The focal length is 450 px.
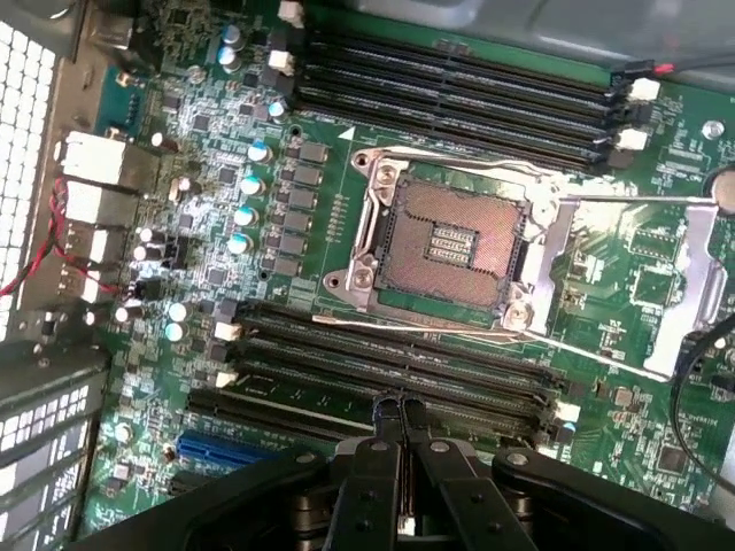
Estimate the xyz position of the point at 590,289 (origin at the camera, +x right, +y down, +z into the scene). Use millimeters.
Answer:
(99, 4, 199)

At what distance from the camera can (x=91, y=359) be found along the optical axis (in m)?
0.20

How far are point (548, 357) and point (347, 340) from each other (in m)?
0.09

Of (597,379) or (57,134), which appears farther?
(597,379)

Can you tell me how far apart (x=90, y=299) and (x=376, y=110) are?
14.9 centimetres

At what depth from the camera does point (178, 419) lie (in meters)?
0.21

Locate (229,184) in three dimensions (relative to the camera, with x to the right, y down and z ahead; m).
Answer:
(-0.062, -0.044, 0.204)

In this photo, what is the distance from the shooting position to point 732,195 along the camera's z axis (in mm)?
191

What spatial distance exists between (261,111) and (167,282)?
8.9 cm

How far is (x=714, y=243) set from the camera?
195mm

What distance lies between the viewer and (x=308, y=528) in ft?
0.32

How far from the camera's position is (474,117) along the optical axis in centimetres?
19.6

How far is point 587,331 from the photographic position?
0.20m

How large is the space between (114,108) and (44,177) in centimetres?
4.6

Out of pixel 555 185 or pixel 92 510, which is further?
pixel 92 510

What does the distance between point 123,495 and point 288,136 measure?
0.615 feet

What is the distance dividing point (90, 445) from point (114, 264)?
0.09 meters

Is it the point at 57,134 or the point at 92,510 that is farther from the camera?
the point at 92,510

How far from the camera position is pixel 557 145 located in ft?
0.64

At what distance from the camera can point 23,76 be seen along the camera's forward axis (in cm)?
15.5

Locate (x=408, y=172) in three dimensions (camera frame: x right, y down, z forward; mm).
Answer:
(18, -48, 200)
